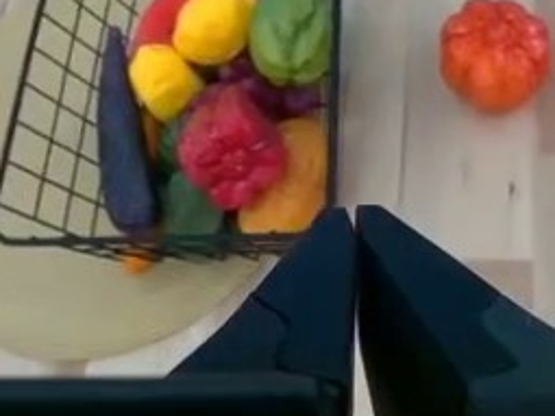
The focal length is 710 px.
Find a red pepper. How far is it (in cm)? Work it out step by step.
Location: (229, 138)
Endpoints: (192, 109), (266, 189)
Span in pixels = sqrt((266 - 192)**2 + (189 - 109)**2) = 109 px
Physical span ~ 7.2 cm
Distance from the camera = focal length * physical span / span in pixels = 710 * 7.2 / 109 = 46.9 cm
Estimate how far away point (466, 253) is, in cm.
47.5
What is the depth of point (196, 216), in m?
0.486
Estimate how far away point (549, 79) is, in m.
0.512
